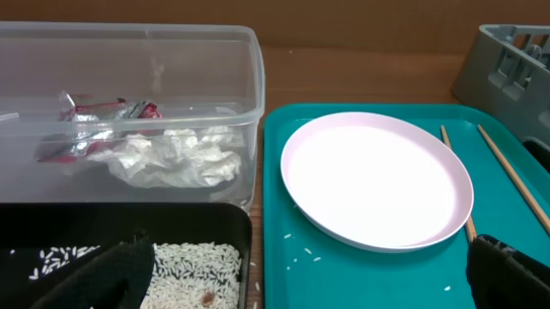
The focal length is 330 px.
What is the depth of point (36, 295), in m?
0.058
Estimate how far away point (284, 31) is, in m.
0.590
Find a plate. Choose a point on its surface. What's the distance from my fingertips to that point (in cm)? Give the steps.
Where the fingertips would meet: at (308, 248), depth ≈ 9.5 cm
Plate: at (377, 180), depth ≈ 33.3 cm
Ahead = object depth - fingertip depth = 33.3 - 9.5 = 23.8 cm
Right of the fingertips ≈ 6.7 cm
Down from the fingertips ≈ 1.6 cm
Total distance = √(ahead² + right² + down²) = √(23.8² + 6.7² + 1.6²) = 24.8 cm
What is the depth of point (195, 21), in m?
0.569
